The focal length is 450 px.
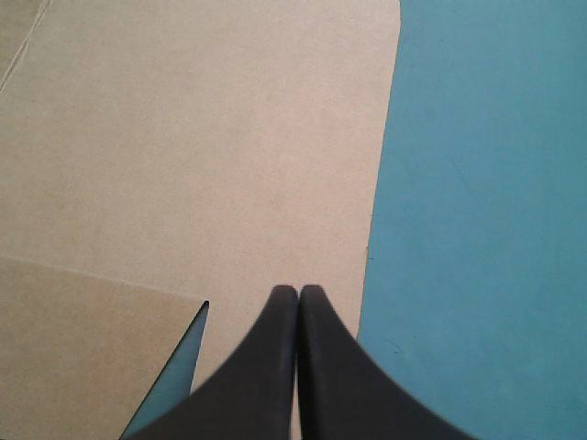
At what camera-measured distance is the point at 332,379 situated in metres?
0.076

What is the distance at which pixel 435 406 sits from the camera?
29.4cm

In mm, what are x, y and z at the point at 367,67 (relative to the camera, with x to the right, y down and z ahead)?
(64, -112, 386)

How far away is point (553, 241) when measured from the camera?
0.351m

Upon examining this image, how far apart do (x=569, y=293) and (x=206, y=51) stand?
33.5cm

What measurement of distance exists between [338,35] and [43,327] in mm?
314

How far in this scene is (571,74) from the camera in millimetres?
414

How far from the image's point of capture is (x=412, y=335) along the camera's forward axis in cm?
30.9

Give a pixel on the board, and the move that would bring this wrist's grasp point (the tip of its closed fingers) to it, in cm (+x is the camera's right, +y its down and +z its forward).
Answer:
[183, 137], offset (-8.2, -7.8, 21.6)

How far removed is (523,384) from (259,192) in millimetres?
223

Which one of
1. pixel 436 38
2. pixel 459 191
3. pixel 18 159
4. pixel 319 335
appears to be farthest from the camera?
pixel 436 38

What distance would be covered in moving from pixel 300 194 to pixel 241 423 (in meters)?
0.275

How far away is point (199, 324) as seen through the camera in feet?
0.953

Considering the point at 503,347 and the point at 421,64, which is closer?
the point at 503,347

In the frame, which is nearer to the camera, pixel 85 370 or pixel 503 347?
pixel 85 370

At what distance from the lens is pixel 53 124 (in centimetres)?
32.6

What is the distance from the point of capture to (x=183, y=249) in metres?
0.307

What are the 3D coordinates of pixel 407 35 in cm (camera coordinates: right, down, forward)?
(10.2, -14.5, 40.5)
